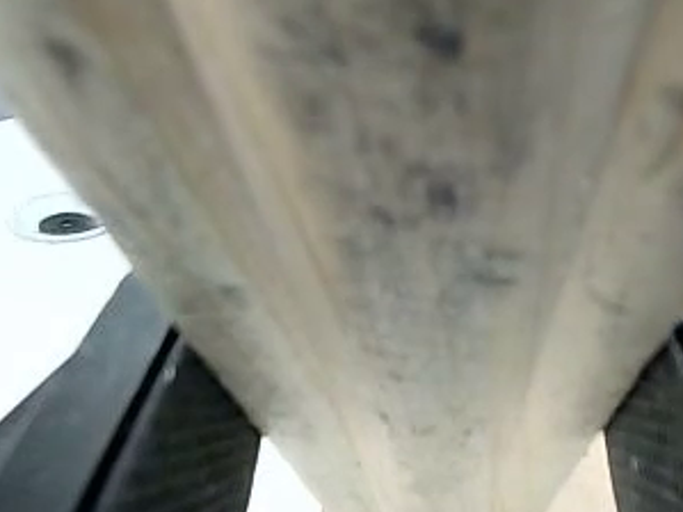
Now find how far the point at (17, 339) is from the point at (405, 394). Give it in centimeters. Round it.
~30 centimeters
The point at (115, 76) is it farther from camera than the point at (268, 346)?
No
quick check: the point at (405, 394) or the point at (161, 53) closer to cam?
The point at (161, 53)
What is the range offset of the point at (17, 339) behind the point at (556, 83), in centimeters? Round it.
~29 centimeters
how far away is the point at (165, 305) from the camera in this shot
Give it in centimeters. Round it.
~6 centimeters
